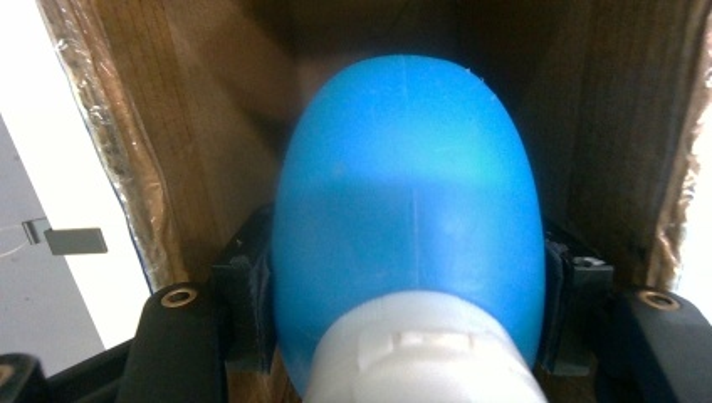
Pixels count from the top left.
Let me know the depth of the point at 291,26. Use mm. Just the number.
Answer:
194
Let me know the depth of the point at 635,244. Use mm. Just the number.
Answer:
64
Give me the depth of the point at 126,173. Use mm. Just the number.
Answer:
64
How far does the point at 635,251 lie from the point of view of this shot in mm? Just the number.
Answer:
62
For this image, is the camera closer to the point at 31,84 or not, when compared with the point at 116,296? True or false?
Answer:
True
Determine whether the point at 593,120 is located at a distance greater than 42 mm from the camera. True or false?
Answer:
True
